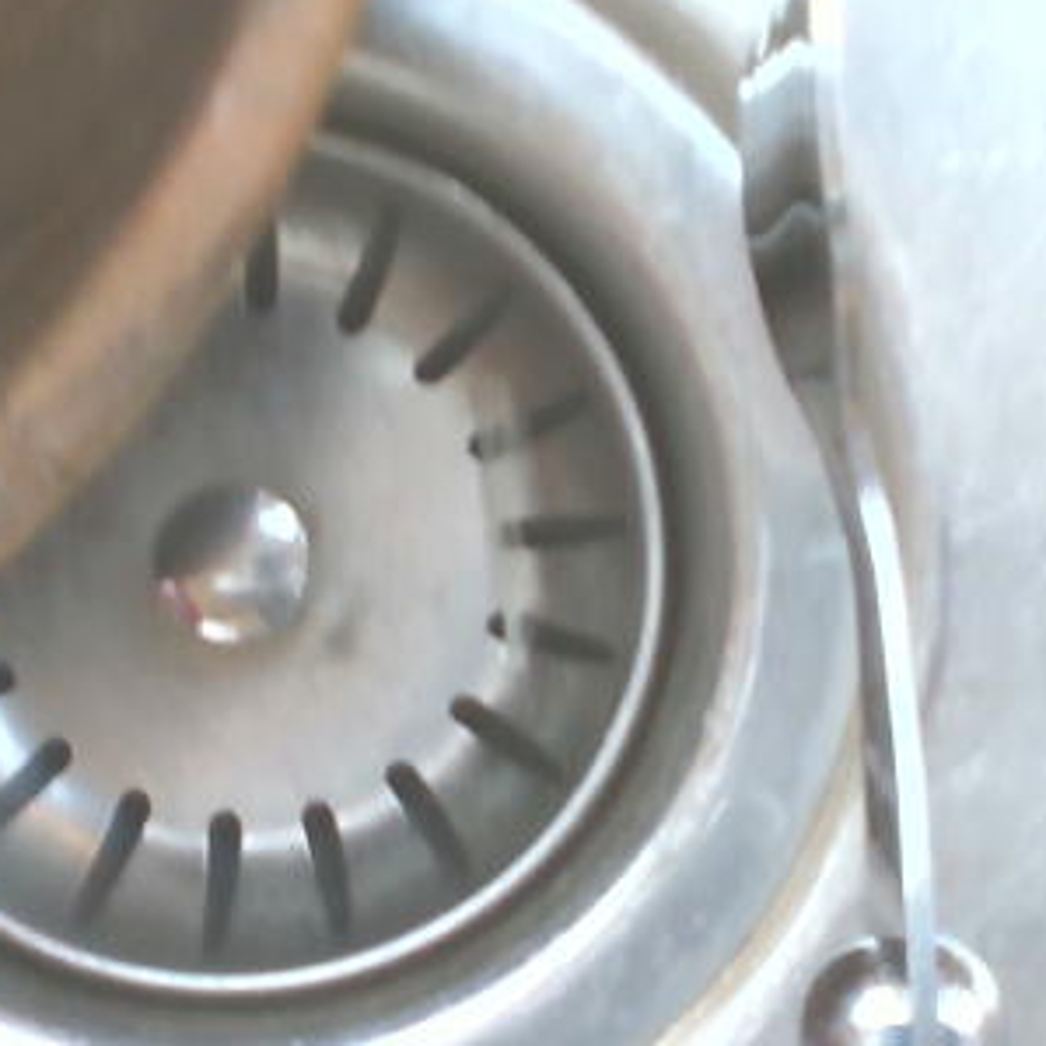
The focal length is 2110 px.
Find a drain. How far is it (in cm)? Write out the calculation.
Location: (295, 697)
Opposite edges: (35, 951), (590, 326)
Size in the image = √((590 - 35)² + (951 - 326)²) = 836 px
True size ≈ 7.5 cm
Depth = focal length × true size / size in the image = 2110 × 7.5 / 836 = 18.9 cm
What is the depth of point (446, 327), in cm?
19.5
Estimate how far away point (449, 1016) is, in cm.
18.3
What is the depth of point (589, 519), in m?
0.195
